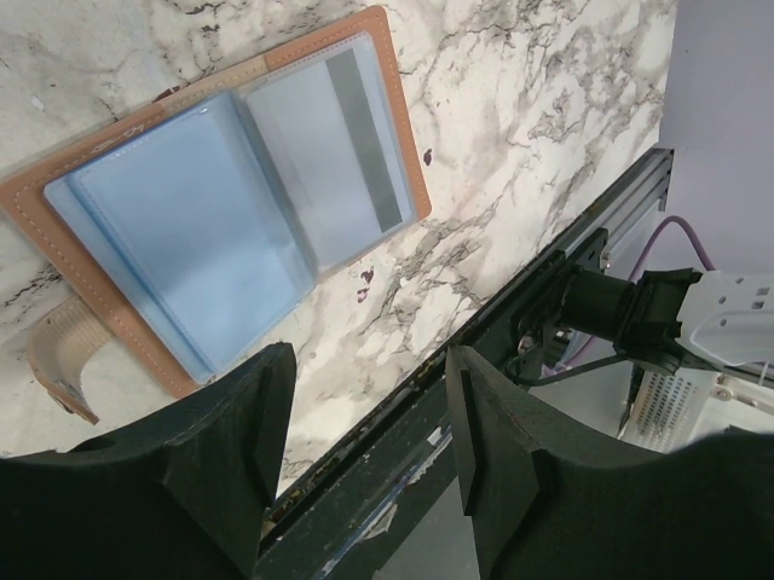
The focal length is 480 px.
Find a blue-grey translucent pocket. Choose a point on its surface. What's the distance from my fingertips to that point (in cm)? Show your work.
Where the fingertips would meet: at (369, 356), depth ≈ 14.9 cm
Blue-grey translucent pocket: at (215, 216), depth ≈ 17.8 cm
Ahead = object depth - fingertip depth = 17.8 - 14.9 = 2.9 cm
Right of the fingertips ≈ -5.9 cm
Down from the fingertips ≈ -4.9 cm
Straight-line distance = sqrt(ahead^2 + right^2 + down^2) = sqrt(2.9^2 + (-5.9)^2 + (-4.9)^2) = 8.2 cm
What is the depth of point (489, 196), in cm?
34.4
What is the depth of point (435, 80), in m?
0.266
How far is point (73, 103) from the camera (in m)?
0.147
